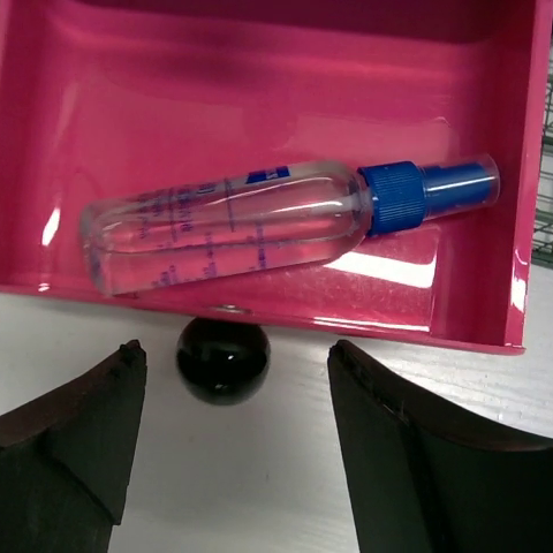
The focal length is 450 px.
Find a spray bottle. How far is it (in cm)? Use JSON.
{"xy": [248, 218], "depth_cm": 14.5}
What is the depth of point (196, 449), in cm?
20.9
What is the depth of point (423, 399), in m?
0.093
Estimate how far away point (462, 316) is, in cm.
14.8
